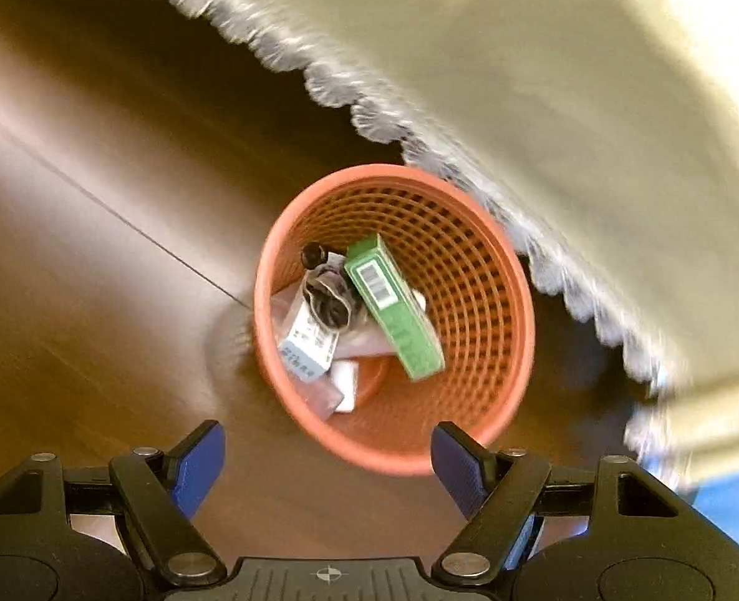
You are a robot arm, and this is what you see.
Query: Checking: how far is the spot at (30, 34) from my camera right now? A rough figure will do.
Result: 32 cm
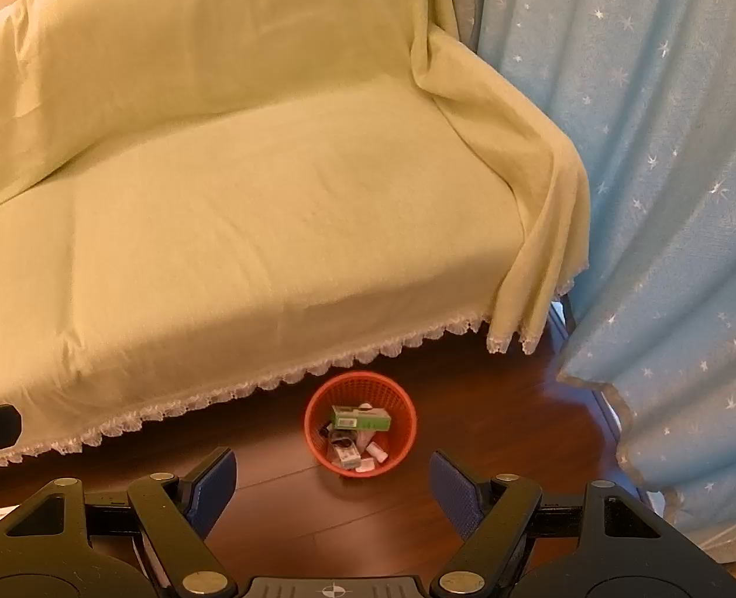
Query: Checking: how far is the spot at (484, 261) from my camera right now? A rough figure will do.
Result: 75 cm
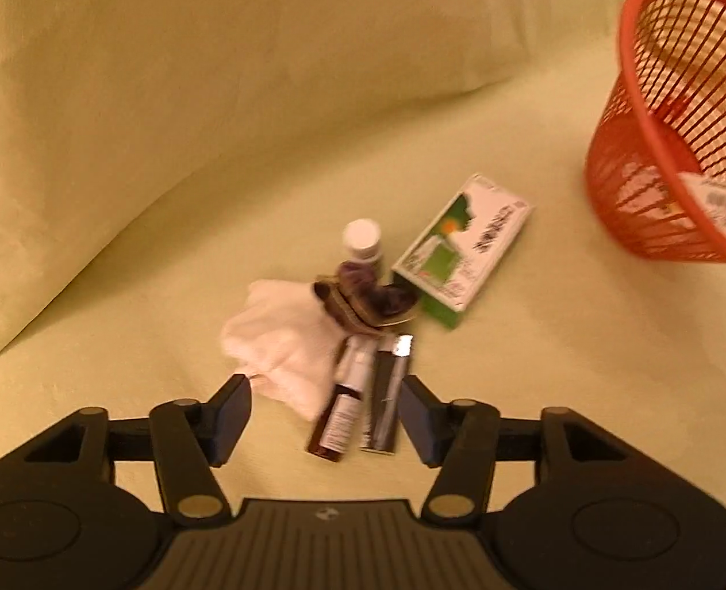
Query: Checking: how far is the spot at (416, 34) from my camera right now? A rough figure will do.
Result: 30 cm
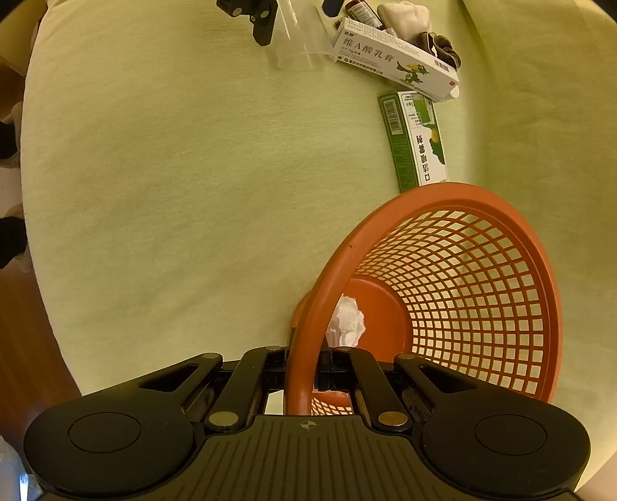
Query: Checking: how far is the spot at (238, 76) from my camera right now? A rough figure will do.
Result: 19 cm
